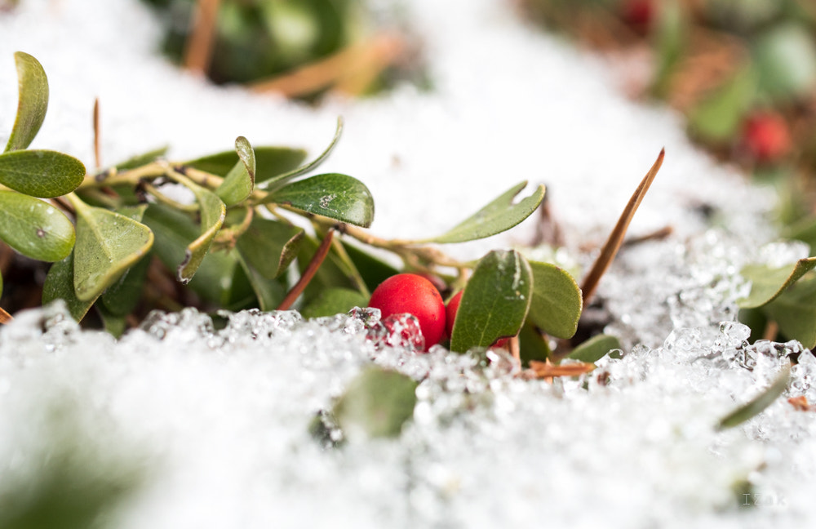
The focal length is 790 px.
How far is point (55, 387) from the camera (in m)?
0.070
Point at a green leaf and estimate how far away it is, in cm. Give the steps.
Pixel: (263, 162)
Edges: (184, 164), (305, 157)
Span in pixels = sqrt((305 - 184)**2 + (164 - 157)**2) = 121 px
Actual span ~ 1.5 cm
Depth = focal length * actual span / span in pixels = 790 * 1.5 / 121 = 9.8 cm
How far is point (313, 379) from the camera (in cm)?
7.5
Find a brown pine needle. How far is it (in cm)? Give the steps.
Pixel: (618, 233)
Edges: (584, 305), (664, 148)
Span in pixels = sqrt((664 - 584)**2 + (305 - 148)**2) = 176 px
Actual span ~ 2.1 cm
Depth = focal length * actual span / span in pixels = 790 * 2.1 / 176 = 9.4 cm
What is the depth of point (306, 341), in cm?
7.9
